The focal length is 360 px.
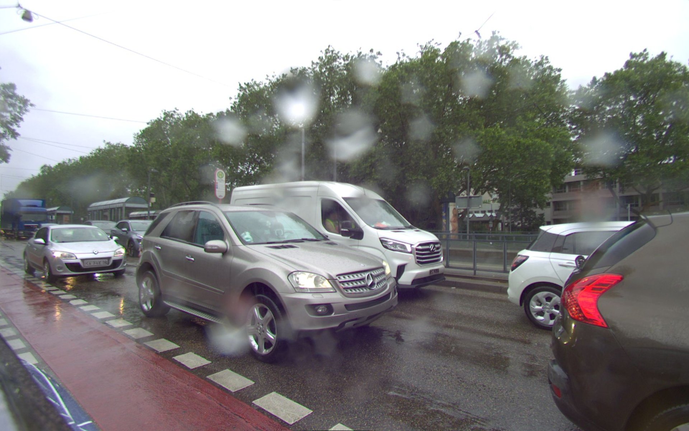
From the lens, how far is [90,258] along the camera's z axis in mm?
9179

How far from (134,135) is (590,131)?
251 ft

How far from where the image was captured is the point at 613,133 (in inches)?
1562

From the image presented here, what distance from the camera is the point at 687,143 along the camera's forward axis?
3571 centimetres

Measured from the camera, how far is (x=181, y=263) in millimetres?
4736

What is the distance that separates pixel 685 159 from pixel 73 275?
61045 millimetres

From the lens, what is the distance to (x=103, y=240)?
943 cm

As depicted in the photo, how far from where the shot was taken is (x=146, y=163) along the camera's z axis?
6453 cm

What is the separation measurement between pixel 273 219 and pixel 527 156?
3544cm

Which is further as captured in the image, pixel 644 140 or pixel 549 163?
pixel 644 140

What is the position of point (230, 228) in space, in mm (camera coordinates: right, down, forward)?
(-1364, 169, 4509)

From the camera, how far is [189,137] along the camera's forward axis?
51.6 metres

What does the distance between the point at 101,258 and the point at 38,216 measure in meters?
33.3

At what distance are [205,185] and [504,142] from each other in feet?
148

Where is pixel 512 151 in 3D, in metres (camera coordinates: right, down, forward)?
(15.06, -5.30, 30.99)

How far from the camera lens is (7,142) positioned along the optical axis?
33.3 meters

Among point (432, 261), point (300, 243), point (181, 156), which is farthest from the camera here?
point (181, 156)

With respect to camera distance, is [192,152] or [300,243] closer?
[300,243]

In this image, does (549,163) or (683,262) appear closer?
(683,262)

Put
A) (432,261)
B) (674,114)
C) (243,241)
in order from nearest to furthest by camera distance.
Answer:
1. (243,241)
2. (432,261)
3. (674,114)

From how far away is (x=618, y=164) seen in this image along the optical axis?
40546 millimetres

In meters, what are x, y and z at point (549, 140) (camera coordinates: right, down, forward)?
(18.39, -6.25, 31.23)

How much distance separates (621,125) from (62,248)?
52.2m
